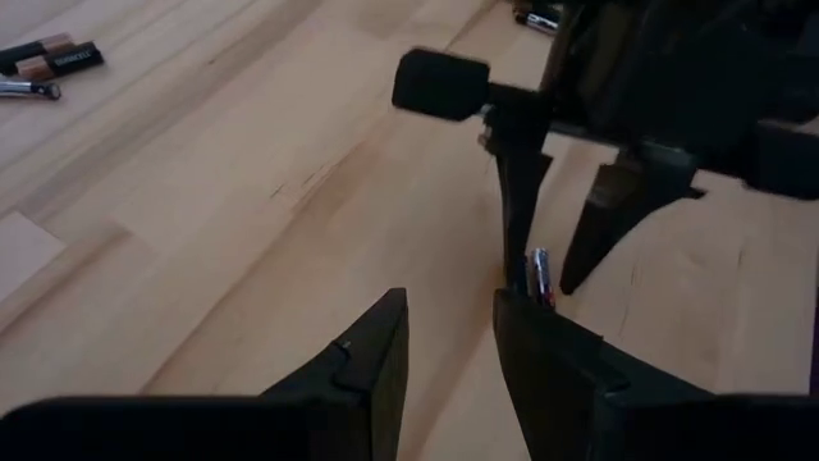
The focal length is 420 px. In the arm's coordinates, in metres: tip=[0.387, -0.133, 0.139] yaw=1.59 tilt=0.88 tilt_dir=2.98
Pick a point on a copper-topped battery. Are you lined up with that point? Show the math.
Copper-topped battery: pixel (55, 44)
Spot straight below the gripper: (380, 390)
Offset right in the image ≈ -0.240 m
Offset up in the image ≈ 0.224 m
Image right, in the arm's axes = (cos(yaw), sin(yaw)) = (cos(1.59), sin(1.59)) = (-0.019, 1.000)
Image up, in the arm's axes = (-sin(yaw), cos(yaw)) = (-1.000, -0.019)
Move = offset right · image right + offset up · image up = -0.240 · (-0.019, 1.000) + 0.224 · (-1.000, -0.019) = (-0.219, -0.244) m
Target = tip + move = (0.387, -0.133) + (-0.219, -0.244) = (0.168, -0.377) m
Length of the move = √((-0.219)² + (-0.244)²) = 0.328 m
Lined up (within 0.02 m)? 0.328 ≥ 0.02, so no
